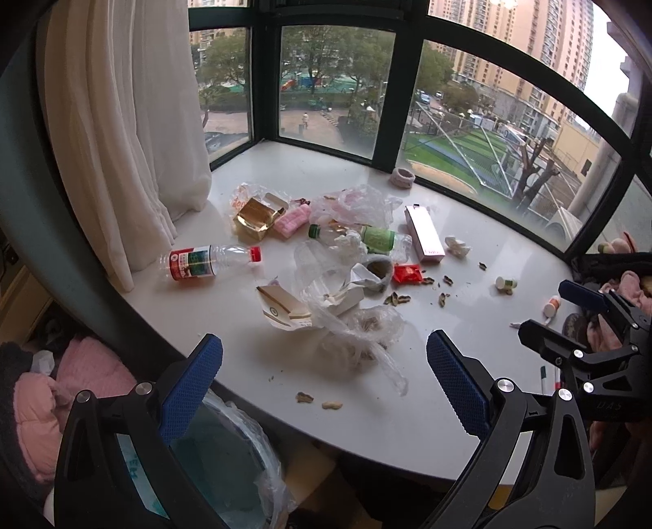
<question>Judging by depth only, is pixel 136,239 nearer to the viewer than pixel 205,205?</question>
<answer>yes</answer>
<question>Find the real distance, not the image one, between pixel 397,229 and pixel 136,239. (in cm) Leave out the unit.</question>
<answer>61.7</answer>
<question>What's the spatial distance between pixel 121,331 and pixel 124,293, in cm? Leave out the unit.</question>
<answer>15.3</answer>
<question>In this picture, how far from the camera is pixel 124,293, in cm? Leave out the unit.</question>
<answer>42.6</answer>
